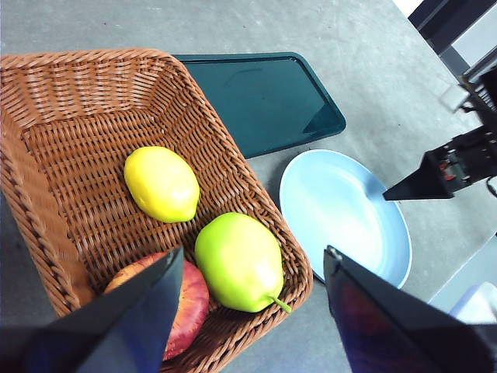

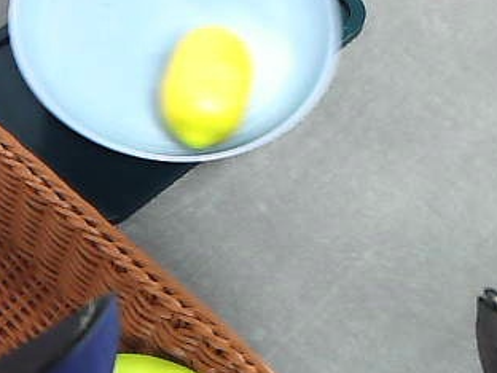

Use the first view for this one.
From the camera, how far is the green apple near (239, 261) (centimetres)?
approximately 27.3 centimetres
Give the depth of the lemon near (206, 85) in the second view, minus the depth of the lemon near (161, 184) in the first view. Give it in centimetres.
15.1 centimetres
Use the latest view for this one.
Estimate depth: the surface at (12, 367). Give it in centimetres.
approximately 10.3 centimetres
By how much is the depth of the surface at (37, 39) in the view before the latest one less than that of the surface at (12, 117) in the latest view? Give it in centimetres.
9.7 centimetres
